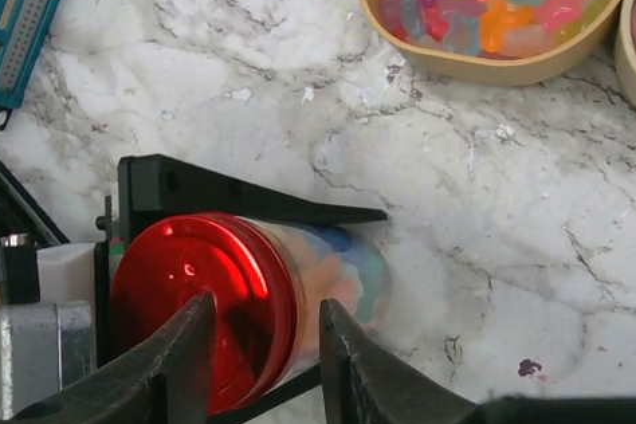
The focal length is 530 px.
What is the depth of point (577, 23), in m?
0.203
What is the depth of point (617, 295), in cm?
21.6
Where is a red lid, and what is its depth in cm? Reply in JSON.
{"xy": [218, 254], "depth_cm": 15.7}
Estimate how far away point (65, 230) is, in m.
0.366
